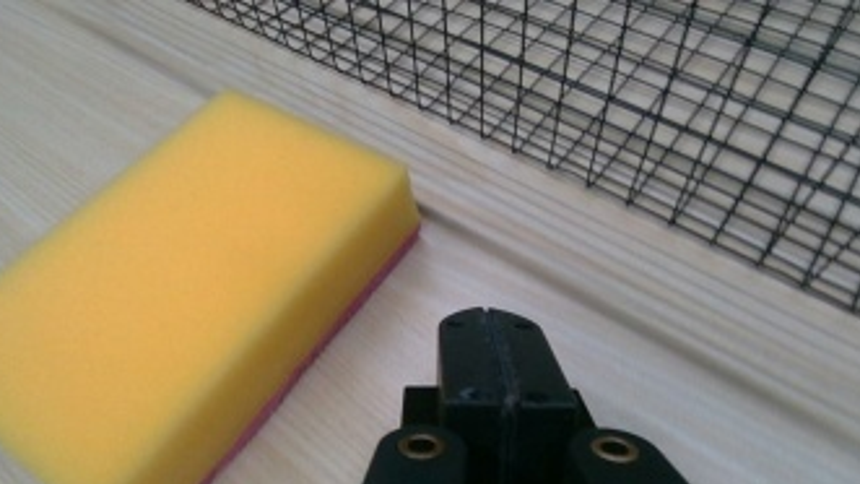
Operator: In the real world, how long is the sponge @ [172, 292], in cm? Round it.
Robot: 11
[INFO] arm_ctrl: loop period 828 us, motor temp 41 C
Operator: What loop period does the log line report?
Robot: 828 us
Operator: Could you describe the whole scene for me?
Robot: A thick yellow sponge with a dark pink underside lies on a light wood-grain surface. Black wire mesh, like the side of a basket, fills the upper right. The closed tip of a black gripper with two brass-coloured fittings pokes in from the bottom.
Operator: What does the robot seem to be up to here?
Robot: Possibly getting ready to pick up the sponge
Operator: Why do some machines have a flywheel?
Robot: A flywheel stores rotational energy and helps keep the machine's speed steady.
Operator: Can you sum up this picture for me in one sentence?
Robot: A black gripper is over a pale wood-grain surface, with a yellow sponge on the left and a black wire mesh object at the upper right.
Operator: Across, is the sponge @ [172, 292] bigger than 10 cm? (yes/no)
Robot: no
